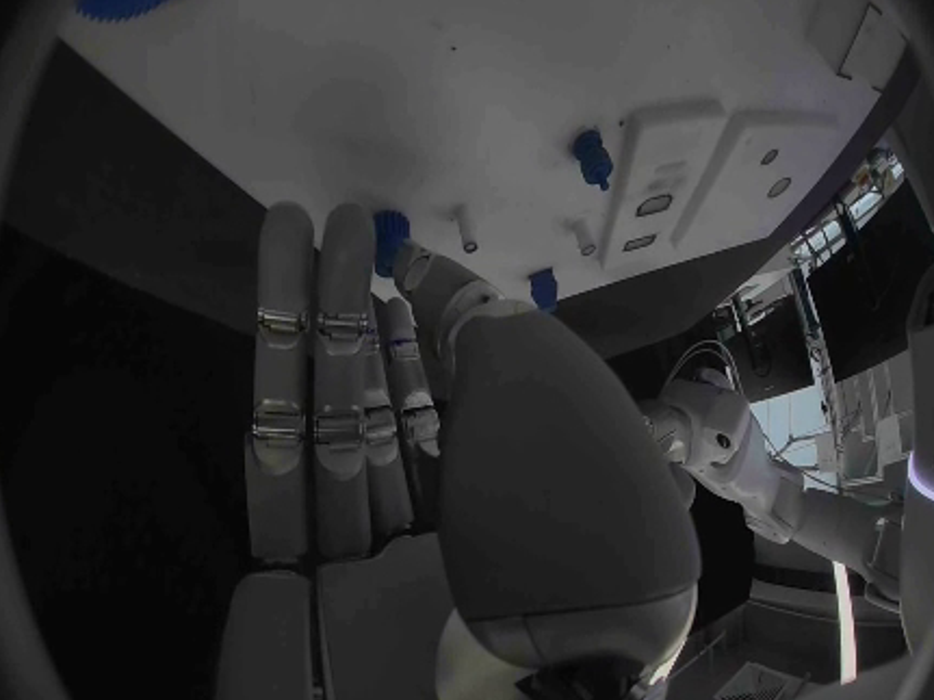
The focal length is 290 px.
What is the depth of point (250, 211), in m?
0.11
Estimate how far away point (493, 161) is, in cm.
11.2
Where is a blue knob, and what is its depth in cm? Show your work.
Pixel: (597, 165)
Edges: (581, 133), (607, 190)
Apparent size = √((607 - 581)² + (190 - 133)²) = 63 px
Actual size ≈ 2.3 cm
Depth = focal length × actual size / apparent size = 290 × 2.3 / 63 = 10.6 cm
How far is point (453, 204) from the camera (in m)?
0.13
